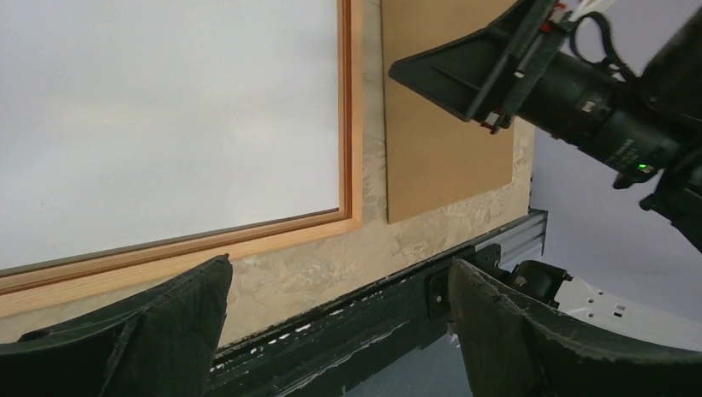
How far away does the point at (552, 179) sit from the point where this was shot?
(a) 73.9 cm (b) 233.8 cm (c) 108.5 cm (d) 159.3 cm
(a) 73.9 cm
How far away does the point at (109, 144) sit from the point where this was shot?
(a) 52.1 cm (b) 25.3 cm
(b) 25.3 cm
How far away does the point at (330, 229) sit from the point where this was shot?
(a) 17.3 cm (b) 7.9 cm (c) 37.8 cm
(c) 37.8 cm
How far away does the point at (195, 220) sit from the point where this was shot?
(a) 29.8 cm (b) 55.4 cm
(a) 29.8 cm
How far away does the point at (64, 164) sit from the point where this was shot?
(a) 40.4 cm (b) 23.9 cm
(b) 23.9 cm
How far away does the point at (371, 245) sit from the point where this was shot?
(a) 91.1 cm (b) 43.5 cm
(b) 43.5 cm
